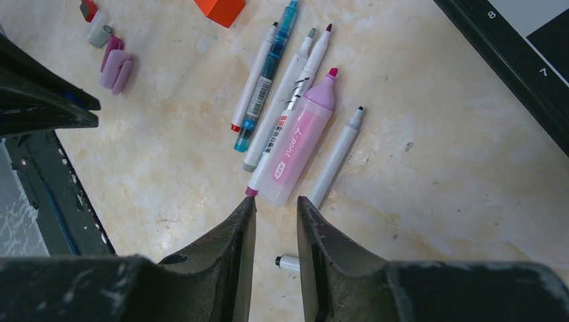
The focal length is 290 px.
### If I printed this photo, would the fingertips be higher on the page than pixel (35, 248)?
yes

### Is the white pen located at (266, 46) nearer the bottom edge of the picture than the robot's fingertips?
no

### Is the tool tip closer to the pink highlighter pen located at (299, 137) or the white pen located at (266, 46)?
the pink highlighter pen

